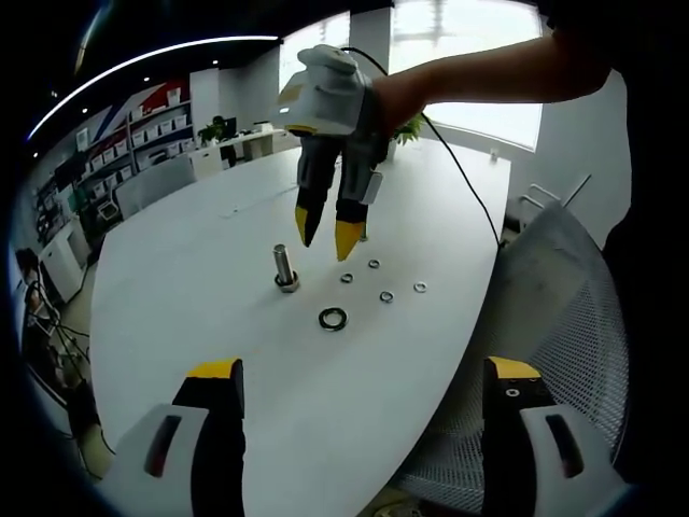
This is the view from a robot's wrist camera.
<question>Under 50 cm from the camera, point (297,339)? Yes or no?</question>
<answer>yes</answer>
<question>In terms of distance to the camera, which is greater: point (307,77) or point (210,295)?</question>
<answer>point (210,295)</answer>
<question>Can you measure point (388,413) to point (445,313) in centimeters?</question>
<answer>14.9</answer>
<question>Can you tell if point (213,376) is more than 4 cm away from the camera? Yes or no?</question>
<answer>yes</answer>
